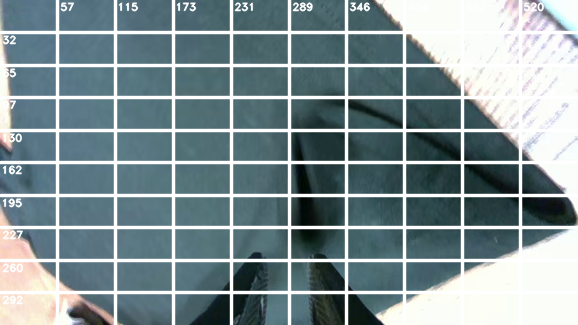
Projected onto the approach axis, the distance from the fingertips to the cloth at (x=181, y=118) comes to 4.2 inches.
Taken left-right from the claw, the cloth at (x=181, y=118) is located 2.6 inches to the left.
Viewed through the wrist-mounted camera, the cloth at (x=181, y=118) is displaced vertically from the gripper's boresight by 0.8 inches up.
